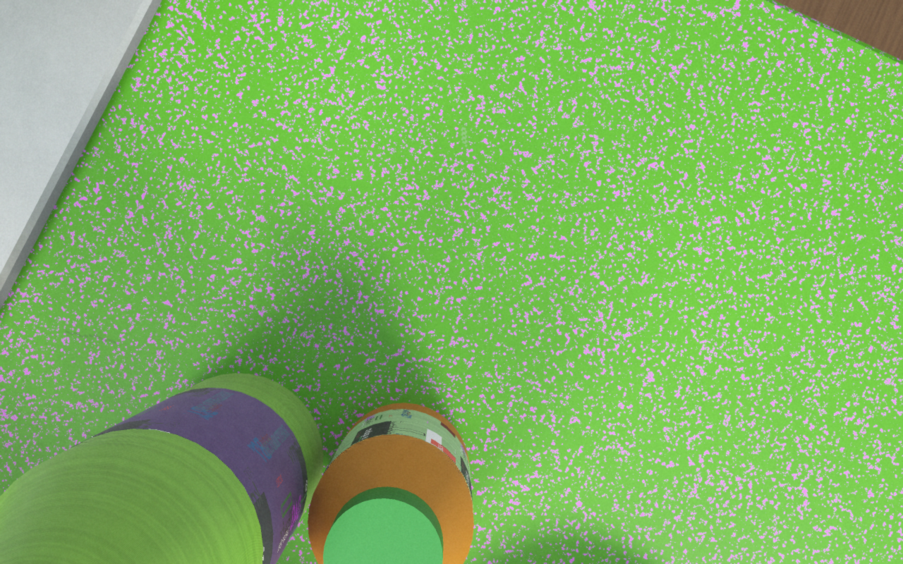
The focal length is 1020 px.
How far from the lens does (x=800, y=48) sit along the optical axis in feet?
1.17

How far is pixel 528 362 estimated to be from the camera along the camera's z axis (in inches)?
14.17

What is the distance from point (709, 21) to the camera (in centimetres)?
35.7

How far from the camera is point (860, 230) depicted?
0.36m

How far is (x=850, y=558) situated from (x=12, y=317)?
12.15 inches

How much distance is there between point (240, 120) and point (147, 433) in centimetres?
14.9

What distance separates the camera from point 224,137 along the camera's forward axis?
1.174 feet

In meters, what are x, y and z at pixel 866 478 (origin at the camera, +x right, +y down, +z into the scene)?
(0.147, 0.070, 0.361)

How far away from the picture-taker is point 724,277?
1.178 feet

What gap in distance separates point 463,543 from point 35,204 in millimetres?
187

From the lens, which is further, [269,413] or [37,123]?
[37,123]

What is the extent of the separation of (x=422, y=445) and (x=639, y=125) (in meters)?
0.14

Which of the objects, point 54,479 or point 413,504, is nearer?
point 54,479

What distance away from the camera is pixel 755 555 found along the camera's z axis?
0.36 metres

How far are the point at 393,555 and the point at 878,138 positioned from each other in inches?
8.96

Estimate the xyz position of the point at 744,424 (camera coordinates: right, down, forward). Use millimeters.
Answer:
(104, 50, 360)

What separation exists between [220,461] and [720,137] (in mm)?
210

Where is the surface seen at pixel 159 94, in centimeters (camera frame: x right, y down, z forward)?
(-10.3, -6.6, 35.7)

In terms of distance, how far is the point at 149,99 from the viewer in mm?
357

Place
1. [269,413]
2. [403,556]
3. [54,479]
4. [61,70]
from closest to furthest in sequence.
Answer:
[54,479]
[403,556]
[269,413]
[61,70]

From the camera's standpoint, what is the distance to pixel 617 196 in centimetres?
35.8

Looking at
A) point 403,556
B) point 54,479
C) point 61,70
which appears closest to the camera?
point 54,479
